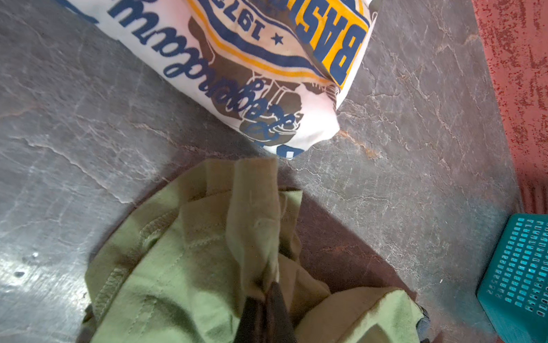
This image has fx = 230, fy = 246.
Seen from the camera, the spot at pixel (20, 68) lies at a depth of 4.1 inches.
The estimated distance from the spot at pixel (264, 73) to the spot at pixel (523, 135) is 23.0 inches.
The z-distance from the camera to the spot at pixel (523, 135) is 18.3 inches.
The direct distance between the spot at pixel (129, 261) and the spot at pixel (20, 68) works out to 4.2 inches.
